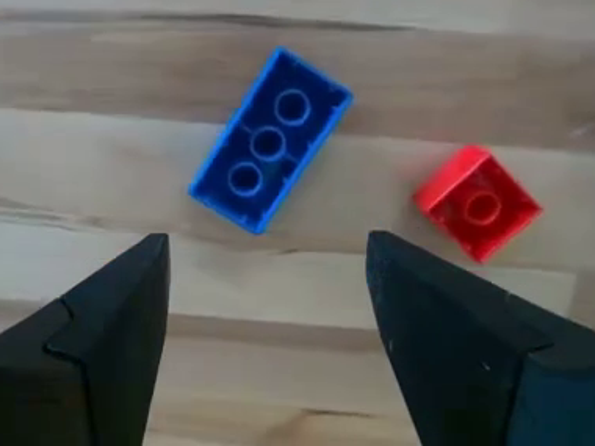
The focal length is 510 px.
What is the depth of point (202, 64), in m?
0.205
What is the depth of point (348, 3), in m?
0.197
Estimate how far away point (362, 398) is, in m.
0.239
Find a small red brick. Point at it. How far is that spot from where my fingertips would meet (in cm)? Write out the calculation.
Where the fingertips would meet: pixel (275, 253), depth: about 10.9 cm
Small red brick: pixel (479, 202), depth: about 19.3 cm
Ahead = object depth - fingertip depth = 19.3 - 10.9 = 8.4 cm
Right of the fingertips: about 8.6 cm
Down from the fingertips: about -0.5 cm
Straight-line distance = sqrt(ahead^2 + right^2 + down^2) = sqrt(8.4^2 + 8.6^2 + (-0.5)^2) = 12.0 cm
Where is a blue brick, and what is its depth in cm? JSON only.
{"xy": [273, 140], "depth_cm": 19.3}
